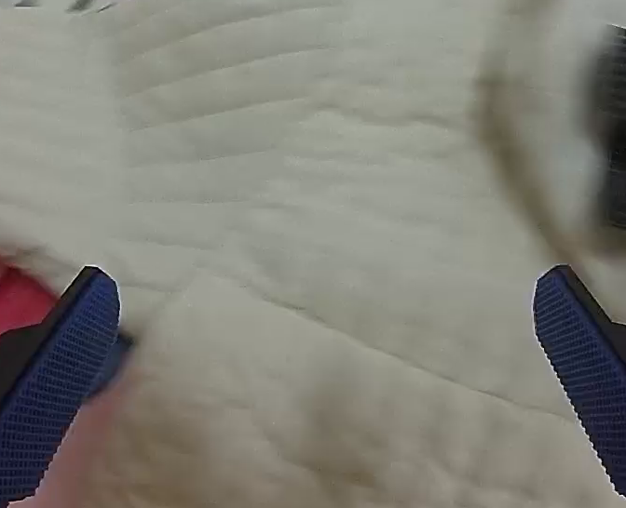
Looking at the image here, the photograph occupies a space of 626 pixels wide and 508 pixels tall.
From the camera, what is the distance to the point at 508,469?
9.26 inches

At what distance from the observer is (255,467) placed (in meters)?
0.250

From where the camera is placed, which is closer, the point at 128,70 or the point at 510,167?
the point at 510,167

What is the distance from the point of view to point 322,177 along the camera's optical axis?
0.283 m

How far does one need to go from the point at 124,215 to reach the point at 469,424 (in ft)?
0.657

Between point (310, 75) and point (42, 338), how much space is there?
0.769 feet

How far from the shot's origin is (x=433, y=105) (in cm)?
28.7

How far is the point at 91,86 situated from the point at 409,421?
0.259 meters

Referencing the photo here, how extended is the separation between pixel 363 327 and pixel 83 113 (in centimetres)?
20.3

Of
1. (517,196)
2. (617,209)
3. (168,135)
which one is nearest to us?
(617,209)

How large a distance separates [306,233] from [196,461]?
0.122 metres

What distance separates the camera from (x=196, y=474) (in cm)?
24.7

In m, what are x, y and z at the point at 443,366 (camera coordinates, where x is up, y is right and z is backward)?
(-0.053, 0.058, -0.252)

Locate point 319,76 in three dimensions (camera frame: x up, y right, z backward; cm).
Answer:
(9.3, 0.3, -29.0)

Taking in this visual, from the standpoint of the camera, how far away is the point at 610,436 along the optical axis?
80 millimetres

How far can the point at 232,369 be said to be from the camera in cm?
25.9

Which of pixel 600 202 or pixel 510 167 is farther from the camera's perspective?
pixel 510 167

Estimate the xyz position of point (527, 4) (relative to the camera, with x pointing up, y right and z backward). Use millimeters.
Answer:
(142, 128, -295)

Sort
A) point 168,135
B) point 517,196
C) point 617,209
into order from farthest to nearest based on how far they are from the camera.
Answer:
point 168,135
point 517,196
point 617,209

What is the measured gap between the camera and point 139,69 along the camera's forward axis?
0.312 metres

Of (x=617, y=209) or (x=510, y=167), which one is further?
(x=510, y=167)

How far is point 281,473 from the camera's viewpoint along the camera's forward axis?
25.2 centimetres
